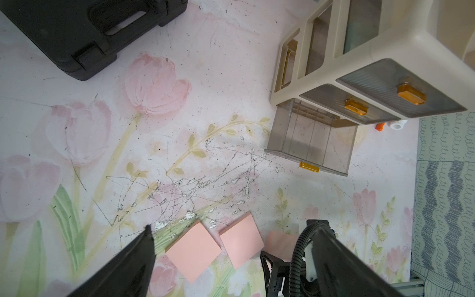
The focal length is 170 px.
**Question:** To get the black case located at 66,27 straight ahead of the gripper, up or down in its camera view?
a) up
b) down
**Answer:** a

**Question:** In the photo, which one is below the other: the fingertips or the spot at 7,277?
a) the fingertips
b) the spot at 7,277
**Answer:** b

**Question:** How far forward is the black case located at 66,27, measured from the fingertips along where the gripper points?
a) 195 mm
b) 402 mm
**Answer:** a

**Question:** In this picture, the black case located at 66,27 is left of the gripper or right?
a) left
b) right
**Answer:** a

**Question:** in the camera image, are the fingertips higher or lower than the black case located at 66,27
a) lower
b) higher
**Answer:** a

